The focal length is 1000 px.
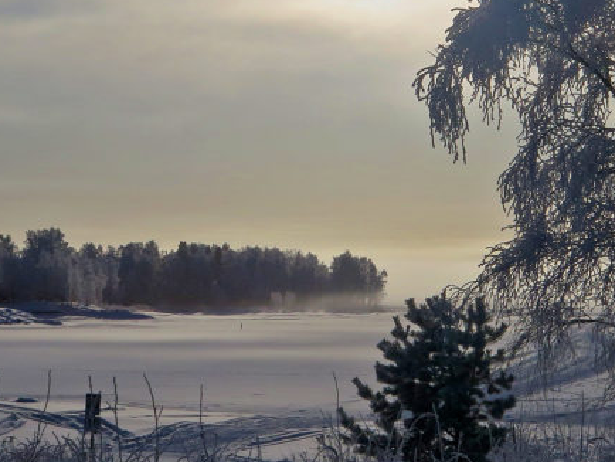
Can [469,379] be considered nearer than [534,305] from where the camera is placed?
No

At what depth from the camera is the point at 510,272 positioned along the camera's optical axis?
1179 centimetres

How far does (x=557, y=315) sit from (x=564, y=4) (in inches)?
147

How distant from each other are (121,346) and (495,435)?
176ft

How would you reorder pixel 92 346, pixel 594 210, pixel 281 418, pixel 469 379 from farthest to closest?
pixel 92 346, pixel 281 418, pixel 469 379, pixel 594 210

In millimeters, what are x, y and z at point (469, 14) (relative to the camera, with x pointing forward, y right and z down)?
(12226, 2010, -2688)

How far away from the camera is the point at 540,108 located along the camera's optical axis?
1201 centimetres

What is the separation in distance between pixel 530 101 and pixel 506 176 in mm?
988

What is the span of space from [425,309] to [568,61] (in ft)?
16.1

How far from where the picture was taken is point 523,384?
57.4 feet

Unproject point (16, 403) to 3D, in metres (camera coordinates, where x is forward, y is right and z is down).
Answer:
(28.53, -7.61, 4.53)

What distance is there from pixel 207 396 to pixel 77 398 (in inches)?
159

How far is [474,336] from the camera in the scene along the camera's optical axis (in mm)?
14779

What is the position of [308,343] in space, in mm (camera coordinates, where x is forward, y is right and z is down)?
(68409, 195, 7479)

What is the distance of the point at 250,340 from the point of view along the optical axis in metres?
73.9

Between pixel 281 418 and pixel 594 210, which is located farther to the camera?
pixel 281 418

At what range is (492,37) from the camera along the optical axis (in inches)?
473

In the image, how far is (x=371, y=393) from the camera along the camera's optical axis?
52.9 ft

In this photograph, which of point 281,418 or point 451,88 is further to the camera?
point 281,418

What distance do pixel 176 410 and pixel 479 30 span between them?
653 inches

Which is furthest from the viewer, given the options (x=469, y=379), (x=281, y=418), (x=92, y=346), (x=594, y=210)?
(x=92, y=346)

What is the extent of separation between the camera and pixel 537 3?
1186 cm

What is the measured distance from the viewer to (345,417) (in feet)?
40.6
